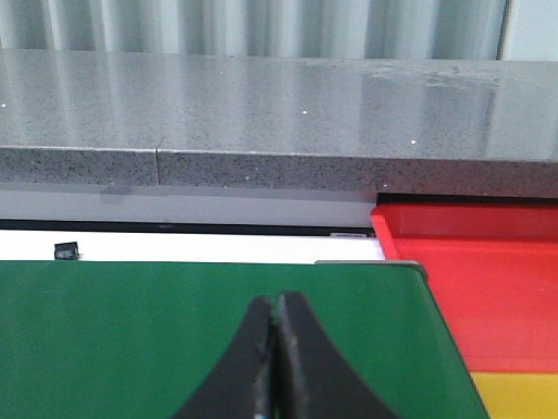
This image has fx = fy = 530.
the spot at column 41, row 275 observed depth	36.3 centimeters
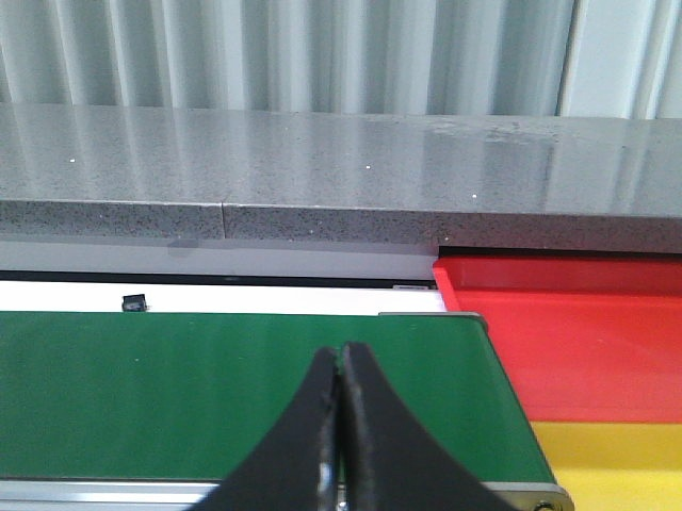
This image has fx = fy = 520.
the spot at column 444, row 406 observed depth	29.3 centimeters
